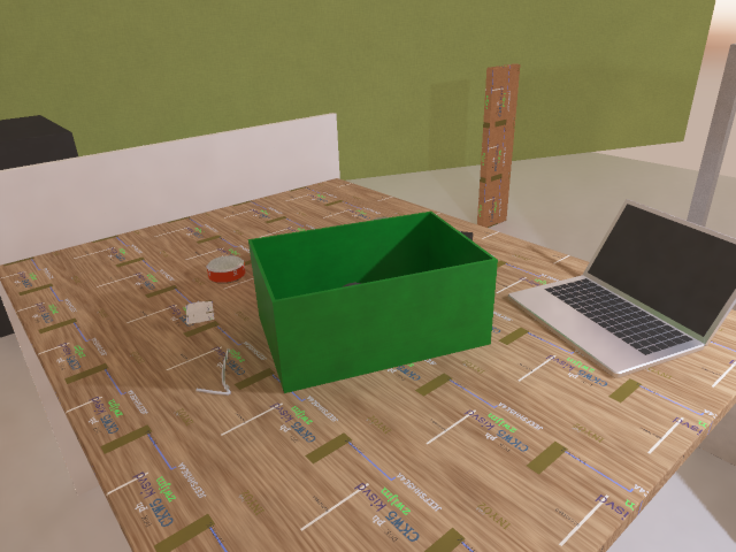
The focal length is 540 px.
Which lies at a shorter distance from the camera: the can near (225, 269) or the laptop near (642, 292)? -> the laptop
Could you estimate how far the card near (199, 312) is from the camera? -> 111.2 cm
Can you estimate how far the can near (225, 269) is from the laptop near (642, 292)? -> 87.5 cm
